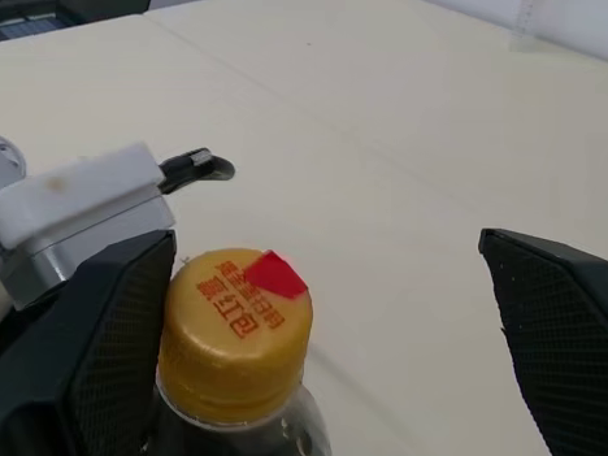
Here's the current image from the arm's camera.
### how wide the yellow cap at <235, 339> is?
(1) 1.5 in
(2) 1.0 in
(3) 2.3 in
(4) 3.5 in
2

